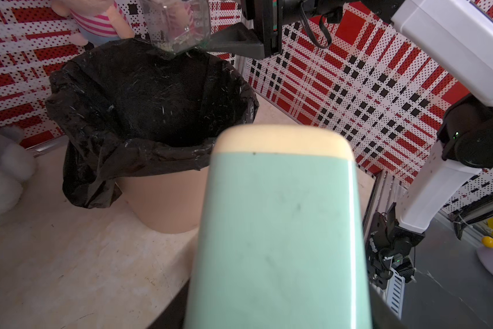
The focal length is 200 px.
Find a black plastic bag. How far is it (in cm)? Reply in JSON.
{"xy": [141, 110], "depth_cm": 36.3}
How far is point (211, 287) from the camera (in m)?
0.052
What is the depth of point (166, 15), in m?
0.186
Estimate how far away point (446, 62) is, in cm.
24.6
